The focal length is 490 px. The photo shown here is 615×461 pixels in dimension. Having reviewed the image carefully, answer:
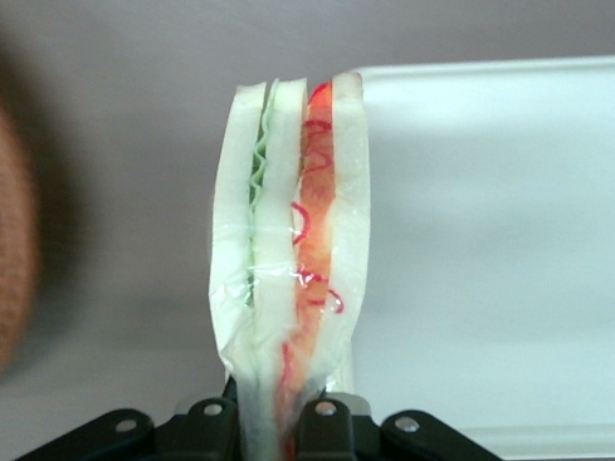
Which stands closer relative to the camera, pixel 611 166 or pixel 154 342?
pixel 611 166

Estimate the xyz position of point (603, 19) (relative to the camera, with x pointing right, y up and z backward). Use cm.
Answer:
(16.0, 11.5, -25.5)

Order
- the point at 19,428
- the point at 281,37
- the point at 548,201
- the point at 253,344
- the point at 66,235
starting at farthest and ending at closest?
the point at 19,428
the point at 66,235
the point at 548,201
the point at 281,37
the point at 253,344

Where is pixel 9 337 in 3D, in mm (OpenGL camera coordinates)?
(-160, -57, -267)

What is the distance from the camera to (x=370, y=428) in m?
0.117

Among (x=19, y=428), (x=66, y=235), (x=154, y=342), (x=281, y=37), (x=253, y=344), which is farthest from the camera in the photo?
(x=19, y=428)

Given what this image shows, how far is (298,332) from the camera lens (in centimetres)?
12.8

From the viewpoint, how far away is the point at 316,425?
11.2cm

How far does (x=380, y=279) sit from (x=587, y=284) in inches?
5.19

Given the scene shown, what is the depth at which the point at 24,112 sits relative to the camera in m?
0.287

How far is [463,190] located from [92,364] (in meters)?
0.273

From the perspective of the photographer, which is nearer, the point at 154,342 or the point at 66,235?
the point at 66,235

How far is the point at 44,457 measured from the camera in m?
0.101

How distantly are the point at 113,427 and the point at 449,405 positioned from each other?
28.1cm

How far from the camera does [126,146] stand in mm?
291

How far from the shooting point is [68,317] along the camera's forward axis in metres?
0.330

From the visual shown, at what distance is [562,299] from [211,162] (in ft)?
0.779

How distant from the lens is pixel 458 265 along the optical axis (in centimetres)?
30.5

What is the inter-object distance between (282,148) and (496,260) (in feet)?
0.664

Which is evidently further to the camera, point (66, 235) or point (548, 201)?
point (66, 235)

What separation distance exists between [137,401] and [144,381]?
0.018 metres

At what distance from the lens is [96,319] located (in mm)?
330

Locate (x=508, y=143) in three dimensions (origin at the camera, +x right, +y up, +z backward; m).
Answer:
(0.117, 0.051, -0.279)
